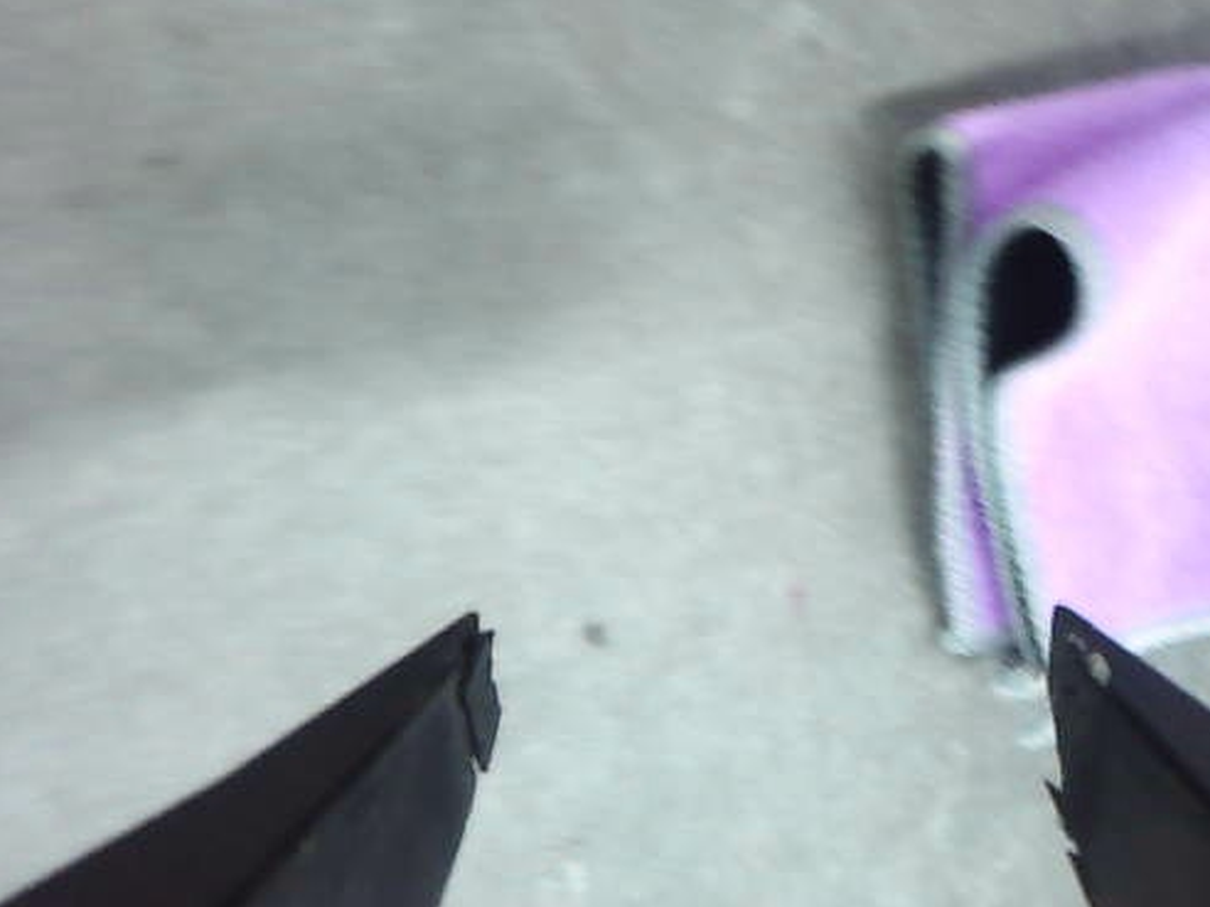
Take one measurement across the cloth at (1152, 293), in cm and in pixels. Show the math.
True span: about 13.2 cm
Opposite edges: (1135, 78), (1180, 634)
Span in pixels = sqrt((1180 - 1135)^2 + (634 - 78)^2) = 558 px
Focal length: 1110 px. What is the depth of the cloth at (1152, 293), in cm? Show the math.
Distance from the camera = focal length * true span / span in pixels = 1110 * 13.2 / 558 = 26.3 cm
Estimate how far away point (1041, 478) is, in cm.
24.6
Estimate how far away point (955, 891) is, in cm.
26.1
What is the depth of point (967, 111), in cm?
24.4
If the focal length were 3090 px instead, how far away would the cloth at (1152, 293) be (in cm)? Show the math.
Distance from the camera = focal length * true span / span in pixels = 3090 * 13.2 / 558 = 73.1 cm
